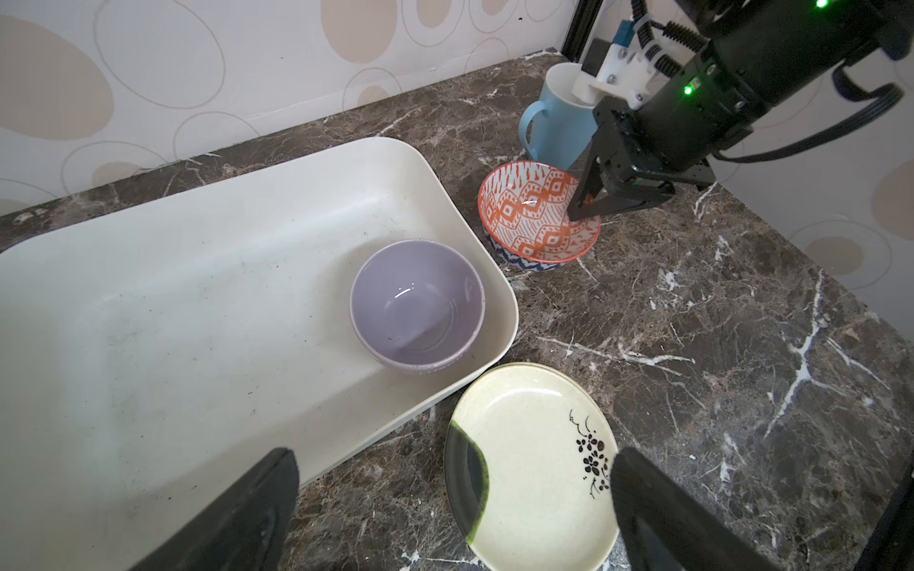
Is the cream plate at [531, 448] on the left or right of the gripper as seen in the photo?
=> right
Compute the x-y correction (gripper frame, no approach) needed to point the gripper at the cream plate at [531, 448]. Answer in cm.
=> right 7.0, down 16.0
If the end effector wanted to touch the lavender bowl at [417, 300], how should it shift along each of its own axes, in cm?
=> left 3.4, down 7.0, forward 22.0
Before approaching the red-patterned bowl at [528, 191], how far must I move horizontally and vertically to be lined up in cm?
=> right 8.5, up 1.5
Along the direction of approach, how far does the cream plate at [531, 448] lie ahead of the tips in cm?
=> 13.0
